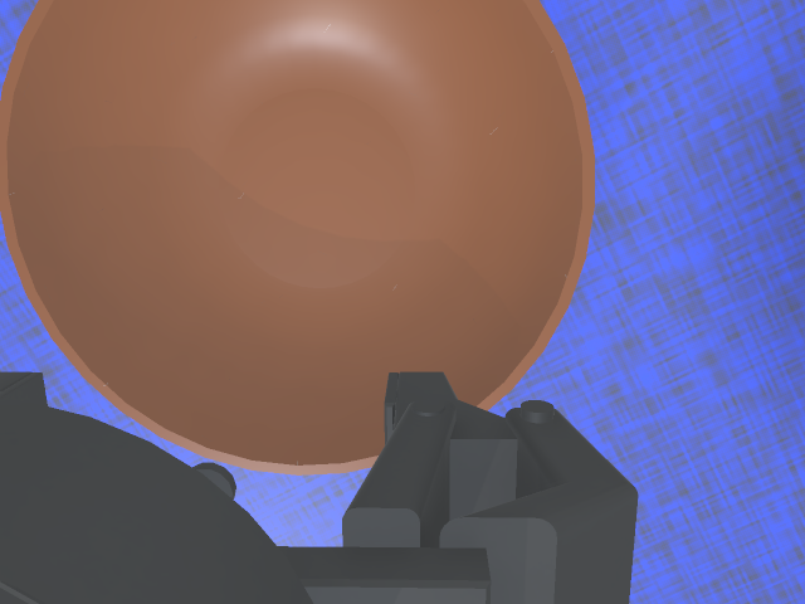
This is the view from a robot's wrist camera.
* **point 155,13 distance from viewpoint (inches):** 6.8
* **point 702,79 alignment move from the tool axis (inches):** right by 4.7 and up by 2.6
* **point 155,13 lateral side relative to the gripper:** left
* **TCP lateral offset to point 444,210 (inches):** right by 1.7
